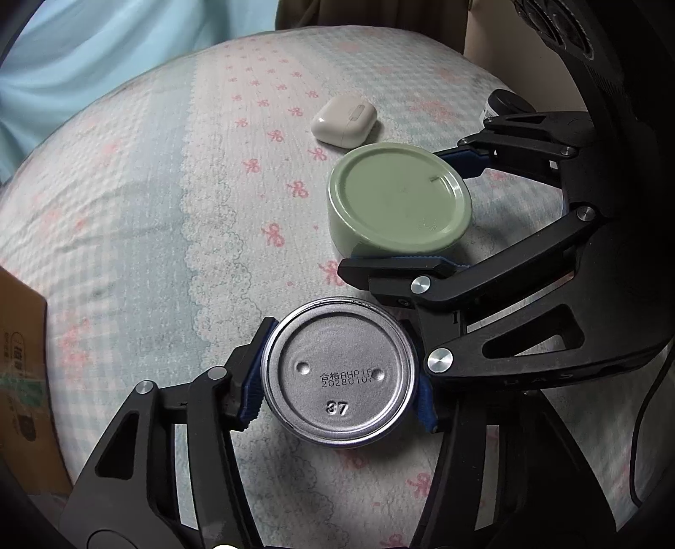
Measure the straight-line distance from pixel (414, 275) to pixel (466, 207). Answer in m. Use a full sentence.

The estimated distance from pixel (466, 207) to pixel (414, 275) is 0.045 metres.

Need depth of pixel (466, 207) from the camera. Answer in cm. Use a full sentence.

Pixel (466, 207) appears at a camera distance of 10.5 centimetres.

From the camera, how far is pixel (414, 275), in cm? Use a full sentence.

The distance from the camera to pixel (414, 275) is 8.9 centimetres.

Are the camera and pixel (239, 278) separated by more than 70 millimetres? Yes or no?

yes

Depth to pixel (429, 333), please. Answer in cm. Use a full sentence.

Measured from the camera, pixel (429, 333) is 7.4 centimetres away.

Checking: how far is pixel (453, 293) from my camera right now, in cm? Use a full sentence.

Relative to the camera, pixel (453, 293) sits at a depth of 7.3 centimetres.

